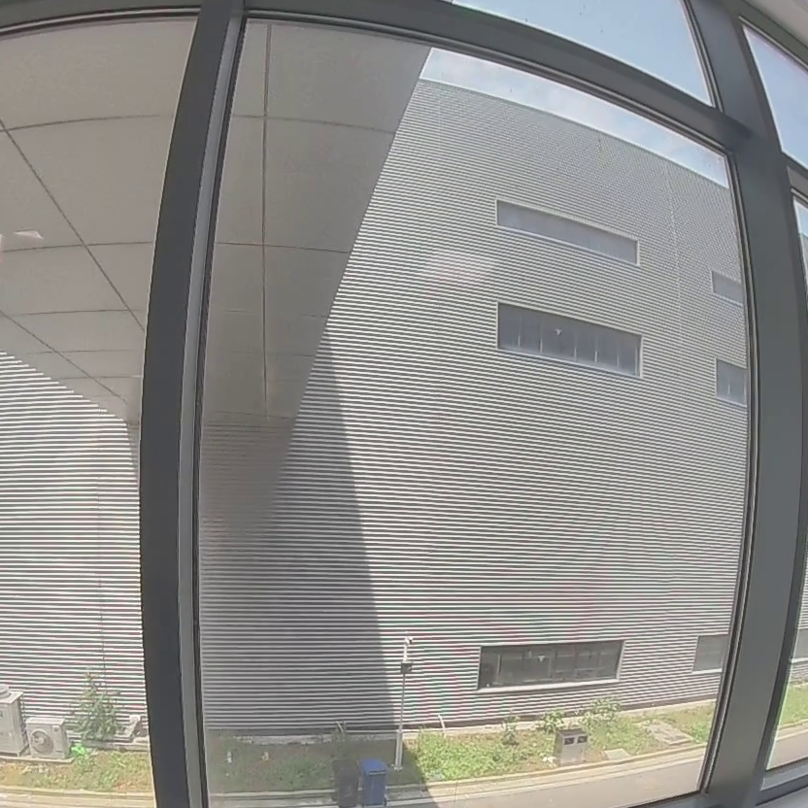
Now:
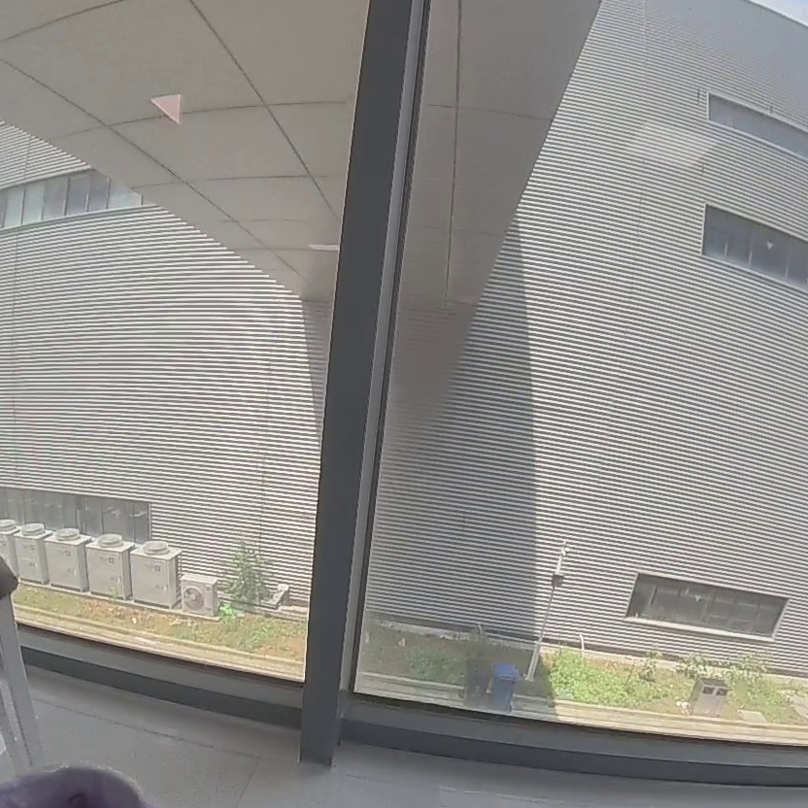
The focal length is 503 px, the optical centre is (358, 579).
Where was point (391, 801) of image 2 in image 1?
out of view
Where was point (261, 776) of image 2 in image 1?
out of view
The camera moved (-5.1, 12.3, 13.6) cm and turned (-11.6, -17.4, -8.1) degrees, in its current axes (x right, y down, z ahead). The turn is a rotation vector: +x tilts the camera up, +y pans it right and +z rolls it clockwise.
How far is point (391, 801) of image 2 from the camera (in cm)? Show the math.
Match in image 1: out of view, so can't triangulate
Depth by eye ≈ 86.3 cm
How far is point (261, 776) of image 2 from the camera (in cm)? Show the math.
Match in image 1: out of view, so can't triangulate
Depth by eye ≈ 89.4 cm
